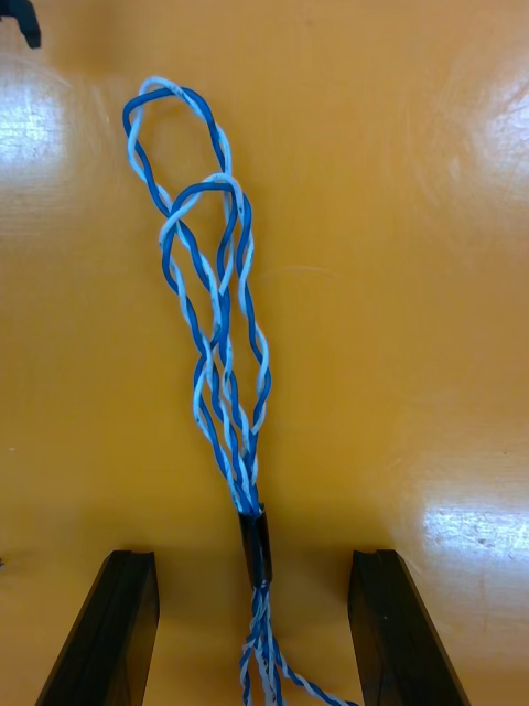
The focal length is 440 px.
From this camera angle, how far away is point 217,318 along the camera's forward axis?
3.01 inches

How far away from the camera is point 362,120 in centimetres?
7.1

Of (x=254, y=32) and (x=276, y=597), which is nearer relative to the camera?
(x=254, y=32)

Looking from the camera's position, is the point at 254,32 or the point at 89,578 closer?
the point at 254,32

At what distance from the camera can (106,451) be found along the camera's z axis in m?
0.092

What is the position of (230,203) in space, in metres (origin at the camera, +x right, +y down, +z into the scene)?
(-0.004, -0.025, 0.074)

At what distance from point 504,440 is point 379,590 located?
0.040m

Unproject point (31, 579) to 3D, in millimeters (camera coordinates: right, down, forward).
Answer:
(-54, 55, 104)

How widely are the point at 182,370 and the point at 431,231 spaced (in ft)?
0.171

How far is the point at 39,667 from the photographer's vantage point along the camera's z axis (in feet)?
0.374

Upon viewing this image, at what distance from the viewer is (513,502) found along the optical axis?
94 mm

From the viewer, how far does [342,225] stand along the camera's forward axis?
0.249ft

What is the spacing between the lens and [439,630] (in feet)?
0.347

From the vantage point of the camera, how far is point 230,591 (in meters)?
0.103

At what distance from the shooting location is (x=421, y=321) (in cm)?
8.1

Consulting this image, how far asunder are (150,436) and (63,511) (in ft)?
0.095

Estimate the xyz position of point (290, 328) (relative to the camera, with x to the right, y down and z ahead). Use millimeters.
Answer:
(7, -5, 82)

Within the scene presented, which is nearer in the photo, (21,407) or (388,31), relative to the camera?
(388,31)

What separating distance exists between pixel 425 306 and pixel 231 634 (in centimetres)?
9.2

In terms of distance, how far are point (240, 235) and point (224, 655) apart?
0.342ft
